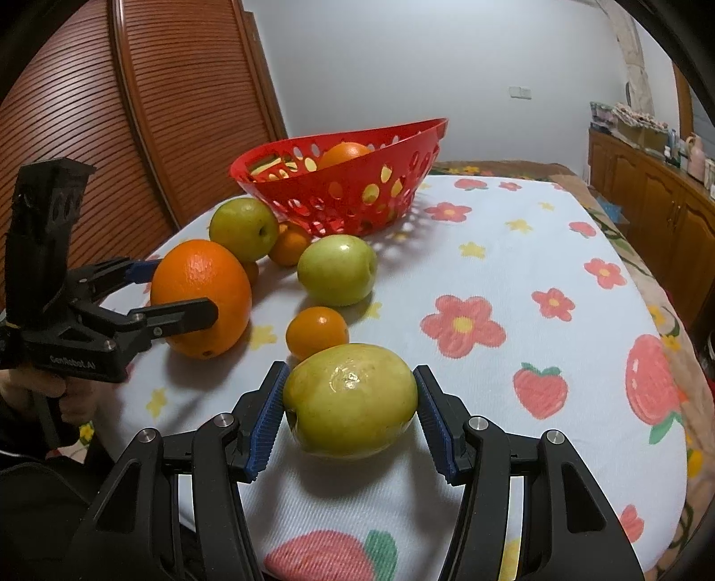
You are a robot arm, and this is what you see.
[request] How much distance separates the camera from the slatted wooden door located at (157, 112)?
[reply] From the viewpoint of this photo, the slatted wooden door located at (157, 112) is 59.4cm away.
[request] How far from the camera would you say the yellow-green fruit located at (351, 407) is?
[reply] From the viewpoint of this photo, the yellow-green fruit located at (351, 407) is 8.4cm away.
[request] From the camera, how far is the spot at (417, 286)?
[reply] The range from the camera to the spot at (417, 286) is 20.2cm.
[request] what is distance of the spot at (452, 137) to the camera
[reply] The camera sees the spot at (452, 137) at a depth of 170.7cm.
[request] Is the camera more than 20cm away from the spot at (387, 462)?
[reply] no
